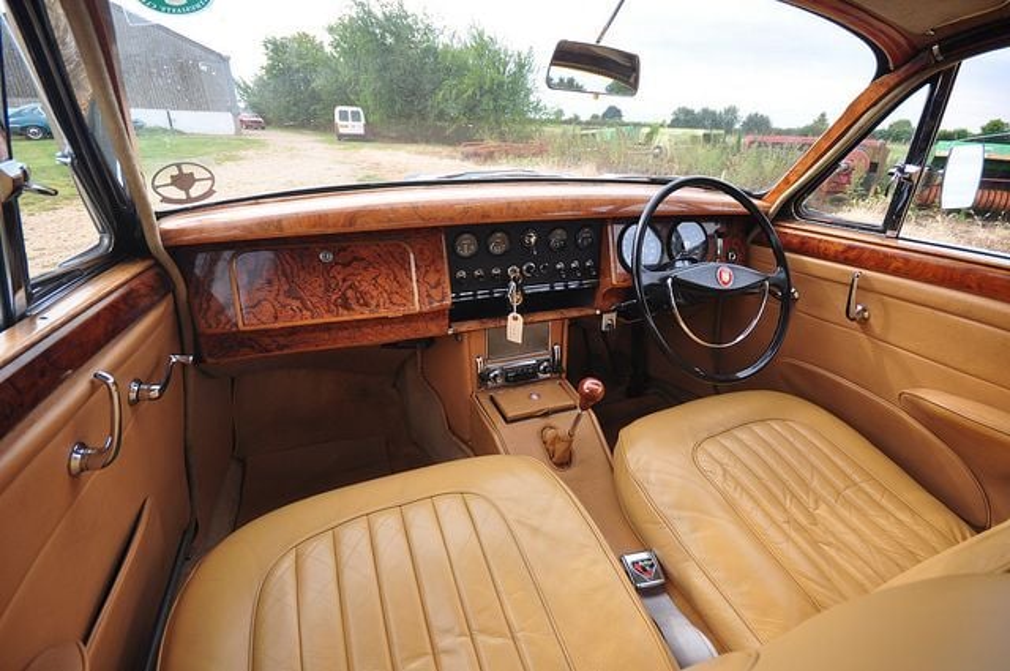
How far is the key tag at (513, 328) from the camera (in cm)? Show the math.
Edge pixels: (516, 312), (514, 343)
True size ≈ 10.3 cm
Size in pixels = √((516 - 514)² + (343 - 312)²) = 31 px
Focal length ≈ 520 px
Depth = focal length × true size / size in pixels = 520 × 10.3 / 31 = 172.8 cm
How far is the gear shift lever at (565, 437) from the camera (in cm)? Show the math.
Edge pixels: (595, 377), (552, 465)
True size ≈ 29.2 cm
Size in pixels = √((595 - 552)² + (465 - 377)²) = 98 px
Depth = focal length × true size / size in pixels = 520 × 29.2 / 98 = 154.9 cm
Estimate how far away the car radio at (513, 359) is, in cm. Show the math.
Edge pixels: (475, 361), (561, 350)
True size ≈ 31.4 cm
Size in pixels = √((561 - 475)² + (361 - 350)²) = 87 px
Depth = focal length × true size / size in pixels = 520 × 31.4 / 87 = 187.7 cm
